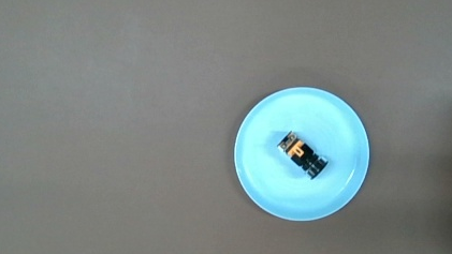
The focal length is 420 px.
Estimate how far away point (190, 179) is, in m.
0.602
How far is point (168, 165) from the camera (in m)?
0.602
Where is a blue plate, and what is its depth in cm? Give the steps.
Position in the image: (325, 123)
Endpoints: (234, 154), (368, 154)
Span in pixels = 368 − 234 = 134 px
Real span ≈ 18.6 cm
Depth = focal length × real span / span in pixels = 420 × 18.6 / 134 = 58.3 cm
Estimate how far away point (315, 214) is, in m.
0.585
